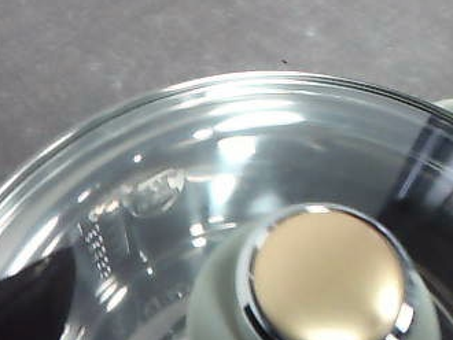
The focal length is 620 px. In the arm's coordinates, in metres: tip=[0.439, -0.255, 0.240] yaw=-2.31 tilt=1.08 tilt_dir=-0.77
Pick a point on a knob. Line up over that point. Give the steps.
Knob: at (313, 331)
Spot straight below the gripper: (280, 322)
Gap right in the image ≈ 0.008 m
Gap up in the image ≈ -0.002 m
Image right, in the arm's axes = (cos(yaw), sin(yaw)) = (cos(-2.31), sin(-2.31)) = (-0.674, -0.739)
Image up, in the arm's axes = (-sin(yaw), cos(yaw)) = (0.739, -0.674)
Move = gap right × image right + gap up × image up = 0.008 × (-0.674, -0.739) + (-0.002) × (0.739, -0.674) = (-0.007, -0.005) m
Goal = tip + move = (0.439, -0.255) + (-0.007, -0.005) = (0.432, -0.260) m
Distance to move = √((-0.007)² + (-0.005)²) = 0.009 m
Lined up already (within 0.02 m)? 0.009 < 0.02, so yes
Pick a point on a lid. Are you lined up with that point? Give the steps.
Lid: at (183, 181)
Spot straight below the gripper: (280, 322)
Gap right in the image ≈ -0.038 m
Gap up in the image ≈ 0.094 m
Image right, in the arm's axes = (cos(yaw), sin(yaw)) = (cos(-2.31), sin(-2.31)) = (-0.674, -0.739)
Image up, in the arm's axes = (-sin(yaw), cos(yaw)) = (0.739, -0.674)
Move = gap right × image right + gap up × image up = -0.038 × (-0.674, -0.739) + 0.094 × (0.739, -0.674) = (0.095, -0.035) m
Goal = tip + move = (0.439, -0.255) + (0.095, -0.035) = (0.534, -0.290) m
Distance to move = √(0.095² + (-0.035)²) = 0.101 m
Lined up (within 0.02 m)? 0.101 ≥ 0.02, so no
